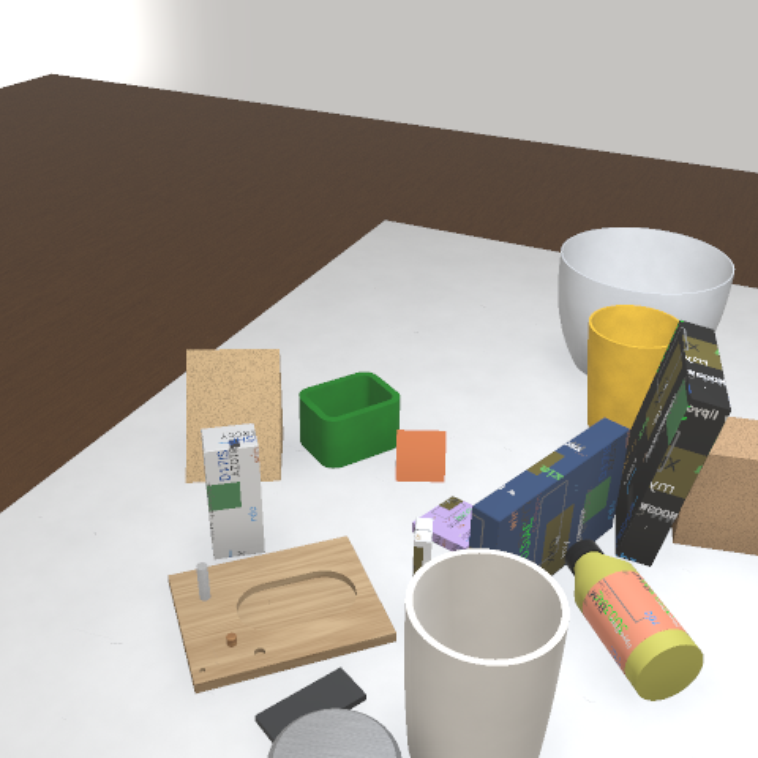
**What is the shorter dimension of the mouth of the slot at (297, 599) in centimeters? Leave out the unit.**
5.3

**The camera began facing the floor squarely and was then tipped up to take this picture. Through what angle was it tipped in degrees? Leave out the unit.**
59

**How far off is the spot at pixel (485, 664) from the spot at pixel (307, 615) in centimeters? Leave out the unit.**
23.6

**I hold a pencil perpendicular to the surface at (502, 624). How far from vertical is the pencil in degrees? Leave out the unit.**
88

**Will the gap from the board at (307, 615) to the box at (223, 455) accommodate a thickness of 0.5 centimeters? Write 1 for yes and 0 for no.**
1

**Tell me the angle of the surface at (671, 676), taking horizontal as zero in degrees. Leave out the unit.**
90

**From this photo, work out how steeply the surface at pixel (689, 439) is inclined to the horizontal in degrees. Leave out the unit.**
90

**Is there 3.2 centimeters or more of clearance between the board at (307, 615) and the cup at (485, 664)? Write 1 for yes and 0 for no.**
1

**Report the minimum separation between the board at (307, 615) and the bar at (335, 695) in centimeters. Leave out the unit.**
1.5

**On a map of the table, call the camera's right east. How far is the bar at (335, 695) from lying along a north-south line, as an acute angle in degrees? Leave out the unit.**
52

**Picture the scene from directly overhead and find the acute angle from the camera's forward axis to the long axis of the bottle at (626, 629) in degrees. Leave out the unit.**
18

